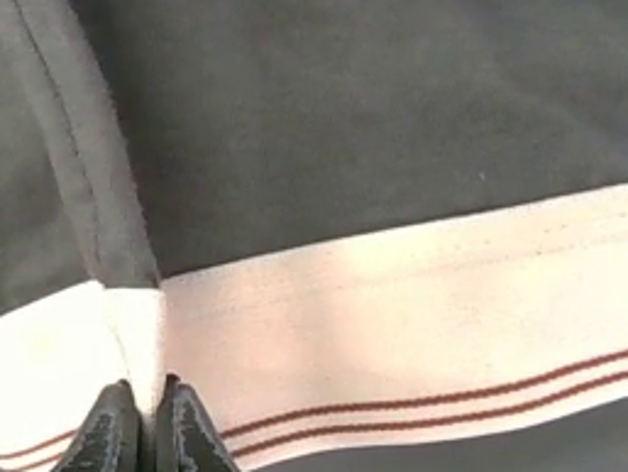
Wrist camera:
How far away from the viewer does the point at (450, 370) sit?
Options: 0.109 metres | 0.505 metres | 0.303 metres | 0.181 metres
0.181 metres

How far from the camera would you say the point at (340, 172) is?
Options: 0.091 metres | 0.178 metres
0.178 metres

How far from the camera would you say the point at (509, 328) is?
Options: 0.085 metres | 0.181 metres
0.181 metres

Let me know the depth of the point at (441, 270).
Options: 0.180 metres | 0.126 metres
0.180 metres

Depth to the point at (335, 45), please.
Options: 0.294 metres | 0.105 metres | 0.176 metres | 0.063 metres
0.176 metres

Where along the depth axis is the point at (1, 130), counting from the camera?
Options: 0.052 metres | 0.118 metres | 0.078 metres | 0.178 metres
0.178 metres

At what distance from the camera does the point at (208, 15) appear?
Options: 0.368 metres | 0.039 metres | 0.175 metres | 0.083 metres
0.175 metres

